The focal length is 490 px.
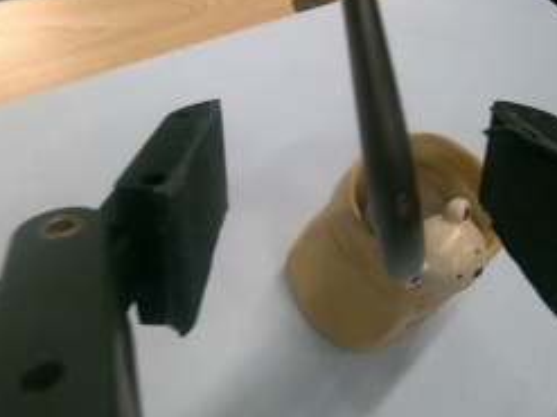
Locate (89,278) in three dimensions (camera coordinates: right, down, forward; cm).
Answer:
(-2.5, 0.9, 6.9)

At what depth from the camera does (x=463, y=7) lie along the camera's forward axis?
0.426 metres

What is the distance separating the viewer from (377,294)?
191mm

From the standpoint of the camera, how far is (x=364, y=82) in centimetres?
5.7

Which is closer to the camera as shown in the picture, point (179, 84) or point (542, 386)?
point (542, 386)

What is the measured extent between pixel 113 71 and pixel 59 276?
249mm

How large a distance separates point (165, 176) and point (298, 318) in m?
0.171

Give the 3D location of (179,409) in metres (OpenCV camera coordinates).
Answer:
(-0.040, 0.082, 0.208)

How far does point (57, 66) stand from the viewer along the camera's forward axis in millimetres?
310

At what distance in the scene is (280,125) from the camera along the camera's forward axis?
30.2cm

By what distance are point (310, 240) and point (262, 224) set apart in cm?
5.1

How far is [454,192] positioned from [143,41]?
23.5cm

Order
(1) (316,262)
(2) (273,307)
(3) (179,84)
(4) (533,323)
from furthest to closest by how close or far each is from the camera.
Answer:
(3) (179,84)
(4) (533,323)
(2) (273,307)
(1) (316,262)

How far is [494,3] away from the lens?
0.446m

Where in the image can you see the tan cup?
[388,278]

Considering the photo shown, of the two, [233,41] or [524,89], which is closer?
[233,41]

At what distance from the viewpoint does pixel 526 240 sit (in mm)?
92

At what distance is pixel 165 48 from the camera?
34.1 cm
